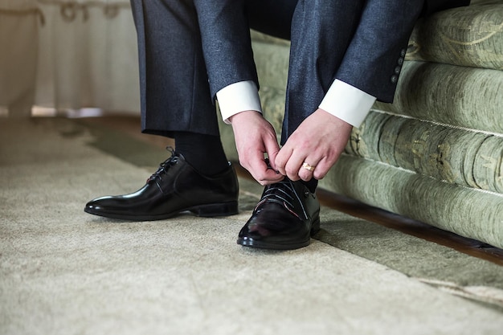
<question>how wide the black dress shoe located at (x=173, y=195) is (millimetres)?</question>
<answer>about 115 mm</answer>
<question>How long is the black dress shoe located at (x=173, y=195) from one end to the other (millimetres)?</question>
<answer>about 292 mm</answer>
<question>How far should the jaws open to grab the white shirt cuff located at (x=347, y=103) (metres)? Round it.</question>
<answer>about 0.08 m</answer>
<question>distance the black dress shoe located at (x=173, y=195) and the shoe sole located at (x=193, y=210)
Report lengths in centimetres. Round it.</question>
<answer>about 6 cm</answer>
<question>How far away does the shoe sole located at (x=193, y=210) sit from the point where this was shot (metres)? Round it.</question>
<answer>about 1.99 m</answer>
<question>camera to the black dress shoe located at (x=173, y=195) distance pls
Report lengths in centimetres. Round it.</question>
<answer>about 195 cm</answer>
